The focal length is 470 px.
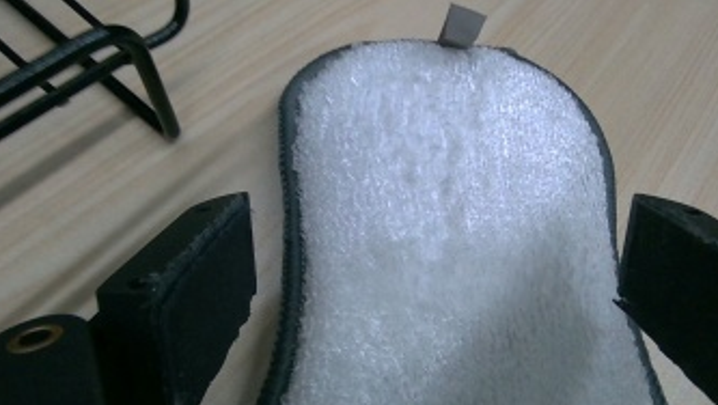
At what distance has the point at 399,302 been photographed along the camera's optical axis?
108mm

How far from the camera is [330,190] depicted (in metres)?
0.12

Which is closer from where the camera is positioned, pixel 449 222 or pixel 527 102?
pixel 449 222

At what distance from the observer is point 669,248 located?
0.08 m

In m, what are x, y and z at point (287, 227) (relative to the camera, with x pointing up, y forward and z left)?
(-0.006, 0.121, 0.018)

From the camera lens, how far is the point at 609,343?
107mm

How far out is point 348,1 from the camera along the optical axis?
168 millimetres

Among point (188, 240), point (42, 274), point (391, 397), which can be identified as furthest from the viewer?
point (42, 274)

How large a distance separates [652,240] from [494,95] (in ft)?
0.23

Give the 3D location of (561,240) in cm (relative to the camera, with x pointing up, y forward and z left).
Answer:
(-1.0, 11.7, -5.2)

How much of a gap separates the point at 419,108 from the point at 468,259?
0.05 meters

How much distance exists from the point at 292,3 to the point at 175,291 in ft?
0.43

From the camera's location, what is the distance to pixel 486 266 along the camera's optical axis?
0.11m

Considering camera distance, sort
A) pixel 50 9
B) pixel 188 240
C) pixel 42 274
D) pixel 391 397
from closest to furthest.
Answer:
1. pixel 188 240
2. pixel 391 397
3. pixel 42 274
4. pixel 50 9

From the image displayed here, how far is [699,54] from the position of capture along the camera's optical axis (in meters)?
0.17

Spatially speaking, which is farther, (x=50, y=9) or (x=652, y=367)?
(x=50, y=9)

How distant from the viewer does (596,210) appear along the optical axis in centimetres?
12.3

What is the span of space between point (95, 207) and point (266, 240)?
45 millimetres

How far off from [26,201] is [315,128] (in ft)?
0.25

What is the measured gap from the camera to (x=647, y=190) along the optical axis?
143 millimetres

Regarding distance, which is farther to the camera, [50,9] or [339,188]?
[50,9]

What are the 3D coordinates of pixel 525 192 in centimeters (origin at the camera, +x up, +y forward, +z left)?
(0.3, 12.4, -4.5)

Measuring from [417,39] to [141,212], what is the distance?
0.325 feet
